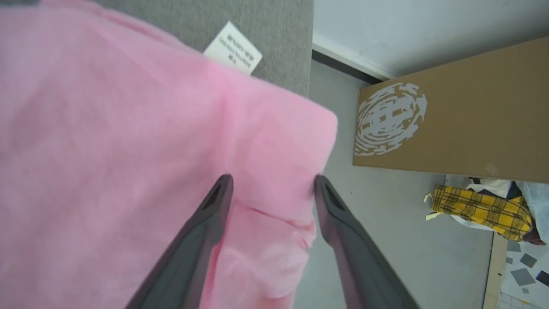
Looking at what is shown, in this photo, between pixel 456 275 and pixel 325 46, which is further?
pixel 456 275

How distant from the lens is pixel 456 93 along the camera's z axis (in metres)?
0.423

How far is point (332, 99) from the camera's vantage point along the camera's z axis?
0.618m

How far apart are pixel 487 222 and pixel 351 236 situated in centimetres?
96.0

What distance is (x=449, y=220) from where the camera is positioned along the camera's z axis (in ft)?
2.976

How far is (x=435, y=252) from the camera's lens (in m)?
0.858

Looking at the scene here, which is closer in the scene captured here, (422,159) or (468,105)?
(468,105)

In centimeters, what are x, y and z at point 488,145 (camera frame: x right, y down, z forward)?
(39.4, -1.5, 36.9)

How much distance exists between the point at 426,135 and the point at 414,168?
8.0 cm

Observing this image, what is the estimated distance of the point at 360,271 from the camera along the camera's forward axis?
2.38 inches

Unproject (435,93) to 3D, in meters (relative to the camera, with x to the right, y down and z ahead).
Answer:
(0.363, -0.134, 0.461)

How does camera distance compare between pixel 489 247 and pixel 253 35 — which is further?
pixel 489 247

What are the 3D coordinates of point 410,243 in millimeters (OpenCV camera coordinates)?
(521, 342, 784)

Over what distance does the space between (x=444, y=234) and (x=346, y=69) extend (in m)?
0.848

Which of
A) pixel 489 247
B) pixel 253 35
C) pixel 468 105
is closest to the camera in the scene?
pixel 253 35

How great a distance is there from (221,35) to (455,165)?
499 mm

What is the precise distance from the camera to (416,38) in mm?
457

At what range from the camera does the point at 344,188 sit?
640mm

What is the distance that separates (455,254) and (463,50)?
93.8 cm

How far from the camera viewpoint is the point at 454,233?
0.927 metres

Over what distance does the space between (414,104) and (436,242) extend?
70.4cm

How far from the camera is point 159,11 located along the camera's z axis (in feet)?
0.373

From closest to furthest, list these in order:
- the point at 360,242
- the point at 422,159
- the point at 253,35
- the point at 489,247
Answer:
the point at 360,242 → the point at 253,35 → the point at 422,159 → the point at 489,247
